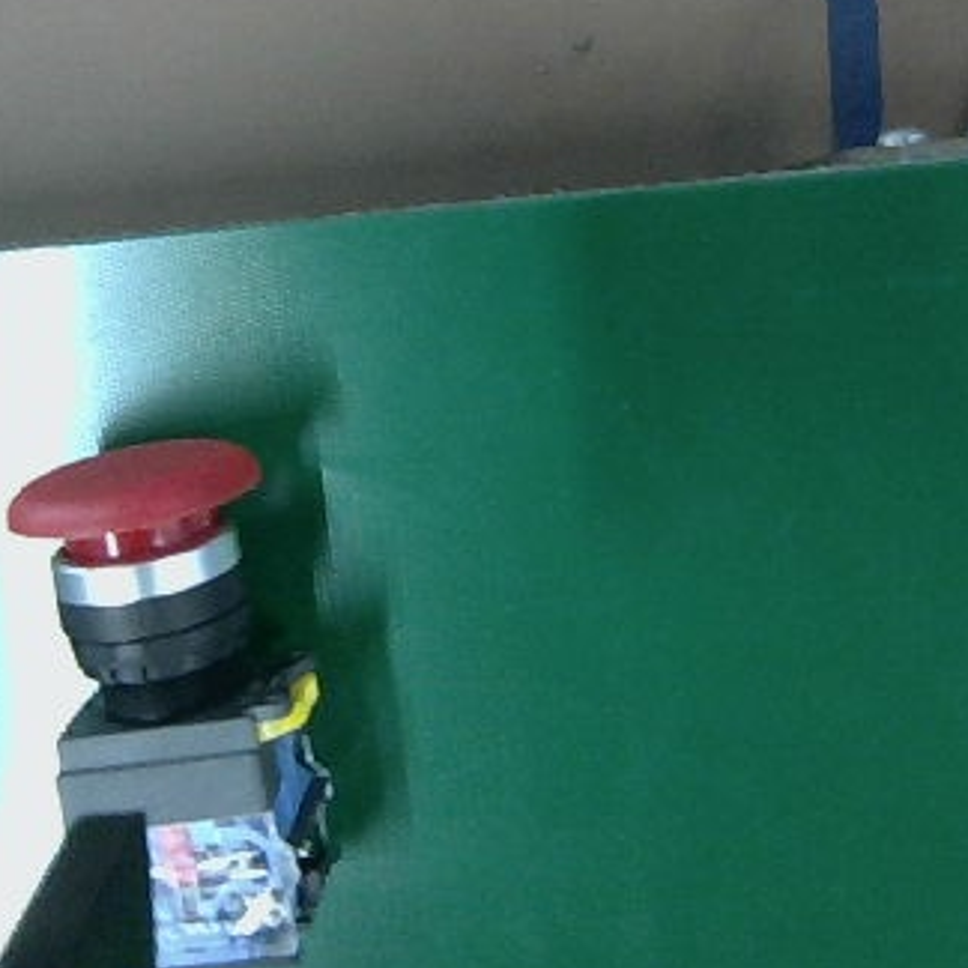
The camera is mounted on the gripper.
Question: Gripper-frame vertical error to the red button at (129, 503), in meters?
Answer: Go 0.026 m up.

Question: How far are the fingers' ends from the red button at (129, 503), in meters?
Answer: I'd put it at 0.088 m.

